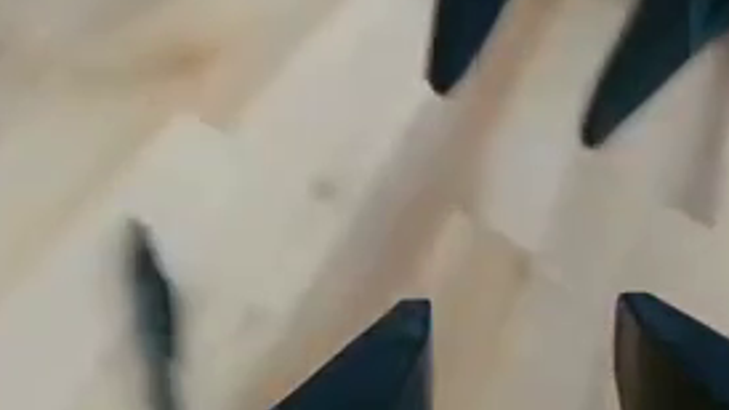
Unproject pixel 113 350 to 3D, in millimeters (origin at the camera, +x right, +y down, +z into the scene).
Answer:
(-90, 52, 321)

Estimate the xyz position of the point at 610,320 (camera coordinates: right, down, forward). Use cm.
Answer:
(11.7, 5.4, 40.0)

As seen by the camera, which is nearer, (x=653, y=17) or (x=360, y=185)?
(x=653, y=17)

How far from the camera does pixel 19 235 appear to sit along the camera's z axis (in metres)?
0.339

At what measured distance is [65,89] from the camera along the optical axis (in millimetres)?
387

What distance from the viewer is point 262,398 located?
0.326 metres

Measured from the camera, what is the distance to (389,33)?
1.575 feet

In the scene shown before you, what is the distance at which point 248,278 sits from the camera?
1.169 ft

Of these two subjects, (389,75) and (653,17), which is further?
(389,75)

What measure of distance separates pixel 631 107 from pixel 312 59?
0.910 ft

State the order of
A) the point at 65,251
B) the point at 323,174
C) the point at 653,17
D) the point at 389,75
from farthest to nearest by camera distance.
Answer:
the point at 389,75 → the point at 323,174 → the point at 65,251 → the point at 653,17

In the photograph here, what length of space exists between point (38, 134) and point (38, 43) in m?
0.054

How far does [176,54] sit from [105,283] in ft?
0.433

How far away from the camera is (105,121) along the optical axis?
38.3 centimetres

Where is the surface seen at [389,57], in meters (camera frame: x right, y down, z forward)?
(0.015, -0.080, 0.467)

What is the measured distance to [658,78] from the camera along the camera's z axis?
18.7 cm

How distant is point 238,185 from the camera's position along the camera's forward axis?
384mm

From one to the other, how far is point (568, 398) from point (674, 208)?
15.0 cm

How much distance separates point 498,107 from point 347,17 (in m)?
0.097

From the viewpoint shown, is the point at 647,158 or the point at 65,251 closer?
the point at 65,251

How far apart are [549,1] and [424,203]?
21.3 cm

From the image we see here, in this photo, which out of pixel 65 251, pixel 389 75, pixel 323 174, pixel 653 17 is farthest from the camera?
pixel 389 75

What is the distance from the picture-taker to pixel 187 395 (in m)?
0.319
